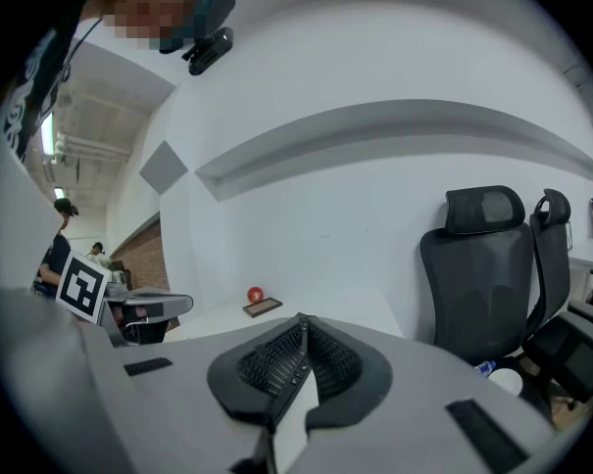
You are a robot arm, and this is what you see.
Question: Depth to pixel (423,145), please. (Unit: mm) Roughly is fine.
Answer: 450

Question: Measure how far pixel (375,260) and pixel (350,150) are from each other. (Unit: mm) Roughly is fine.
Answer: 478

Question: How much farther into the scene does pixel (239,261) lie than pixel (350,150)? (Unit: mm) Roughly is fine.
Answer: 221

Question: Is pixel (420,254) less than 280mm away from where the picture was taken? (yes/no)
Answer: no

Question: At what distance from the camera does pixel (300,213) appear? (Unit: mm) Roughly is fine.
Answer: 650

